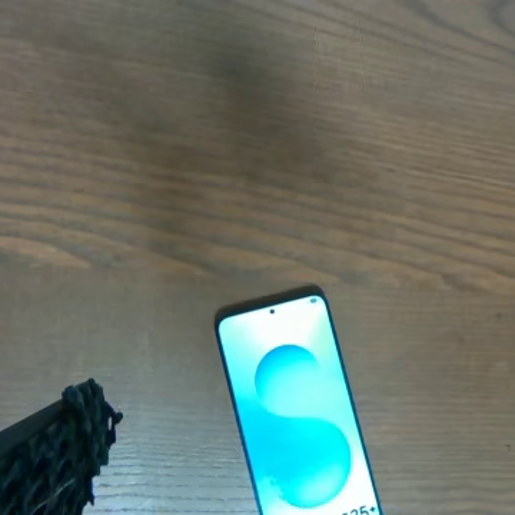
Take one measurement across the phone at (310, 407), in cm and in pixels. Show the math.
Real size ≈ 7.4 cm
Edges: (239, 426), (351, 397)
Apparent size = sqrt((351 - 239)^2 + (426 - 397)^2) = 116 px
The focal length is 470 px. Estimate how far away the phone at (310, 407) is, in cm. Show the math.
Depth = focal length * real size / apparent size = 470 * 7.4 / 116 = 30.0 cm
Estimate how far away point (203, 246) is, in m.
0.304
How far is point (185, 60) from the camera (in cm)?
32.1
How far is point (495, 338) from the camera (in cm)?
35.0
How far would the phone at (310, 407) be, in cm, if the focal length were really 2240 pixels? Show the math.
Depth = focal length * real size / apparent size = 2240 * 7.4 / 116 = 142.9 cm
